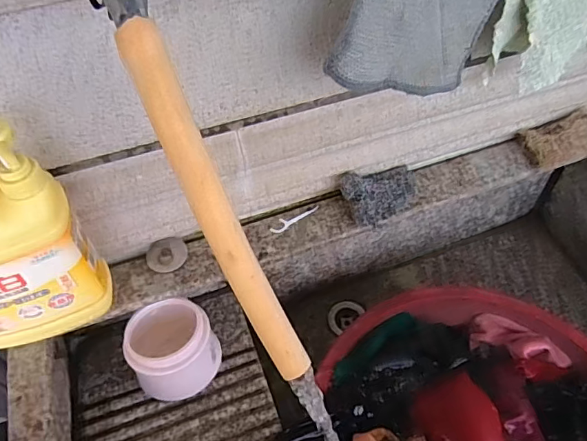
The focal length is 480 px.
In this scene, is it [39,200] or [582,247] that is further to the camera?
[582,247]

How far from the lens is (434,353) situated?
56.1 cm

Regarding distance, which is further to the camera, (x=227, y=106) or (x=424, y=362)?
(x=424, y=362)

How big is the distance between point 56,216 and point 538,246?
0.712m

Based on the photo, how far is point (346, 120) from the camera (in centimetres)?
51.3

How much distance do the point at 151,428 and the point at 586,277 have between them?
2.169 ft

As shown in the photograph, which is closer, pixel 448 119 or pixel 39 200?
pixel 39 200

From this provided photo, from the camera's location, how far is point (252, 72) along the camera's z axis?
1.457ft

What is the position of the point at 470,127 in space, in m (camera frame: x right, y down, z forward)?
(0.221, -0.116, 0.606)

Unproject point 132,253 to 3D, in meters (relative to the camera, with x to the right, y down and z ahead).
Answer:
(-0.190, 0.039, 0.572)

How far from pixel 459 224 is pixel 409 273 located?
0.109m

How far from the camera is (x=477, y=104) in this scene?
56.7cm

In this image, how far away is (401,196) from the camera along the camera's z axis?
23.26 inches

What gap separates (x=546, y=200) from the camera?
2.561 feet

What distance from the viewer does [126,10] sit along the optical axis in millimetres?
247

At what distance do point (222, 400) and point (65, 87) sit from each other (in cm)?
36.6

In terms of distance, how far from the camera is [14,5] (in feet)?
1.072

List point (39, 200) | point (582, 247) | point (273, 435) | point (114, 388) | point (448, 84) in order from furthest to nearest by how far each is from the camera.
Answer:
point (582, 247)
point (114, 388)
point (273, 435)
point (448, 84)
point (39, 200)

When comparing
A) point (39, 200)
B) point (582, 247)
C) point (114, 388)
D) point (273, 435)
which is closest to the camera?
point (39, 200)

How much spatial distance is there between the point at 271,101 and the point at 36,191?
0.739ft

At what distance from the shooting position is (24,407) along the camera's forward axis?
46.8 cm

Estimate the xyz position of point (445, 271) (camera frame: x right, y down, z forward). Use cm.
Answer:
(24.2, 8.2, 77.0)

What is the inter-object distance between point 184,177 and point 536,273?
0.671m
